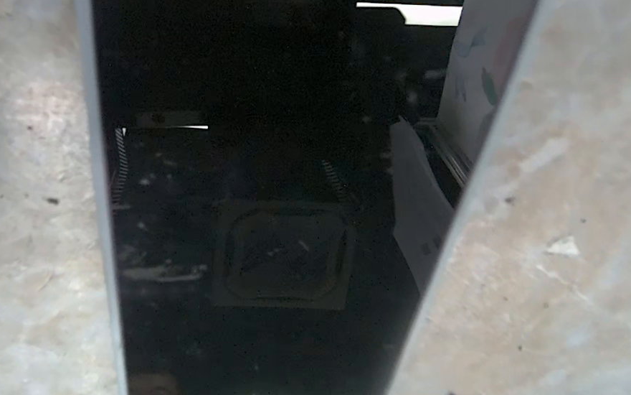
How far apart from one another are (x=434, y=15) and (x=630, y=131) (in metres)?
0.055

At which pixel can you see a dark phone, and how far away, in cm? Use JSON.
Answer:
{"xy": [297, 172], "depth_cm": 10.6}

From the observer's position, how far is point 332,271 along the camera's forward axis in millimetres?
125

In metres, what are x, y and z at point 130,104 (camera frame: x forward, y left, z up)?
(0.090, 0.037, 0.017)

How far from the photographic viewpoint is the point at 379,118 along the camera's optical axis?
0.334 feet

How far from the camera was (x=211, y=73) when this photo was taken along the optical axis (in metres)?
0.089

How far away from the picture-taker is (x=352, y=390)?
15.5 cm

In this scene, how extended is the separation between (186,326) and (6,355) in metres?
0.051

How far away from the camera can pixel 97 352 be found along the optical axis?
0.130 meters

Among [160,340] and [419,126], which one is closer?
[419,126]

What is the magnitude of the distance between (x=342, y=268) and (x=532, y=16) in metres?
0.067

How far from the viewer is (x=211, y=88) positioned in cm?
9.1

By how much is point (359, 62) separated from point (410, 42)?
10 millimetres

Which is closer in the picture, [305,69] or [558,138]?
[305,69]

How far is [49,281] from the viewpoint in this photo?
4.43 inches

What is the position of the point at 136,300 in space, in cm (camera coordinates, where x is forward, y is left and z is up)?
(12.0, 4.6, -2.4)

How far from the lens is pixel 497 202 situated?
0.121 meters

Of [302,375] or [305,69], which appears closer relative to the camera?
[305,69]
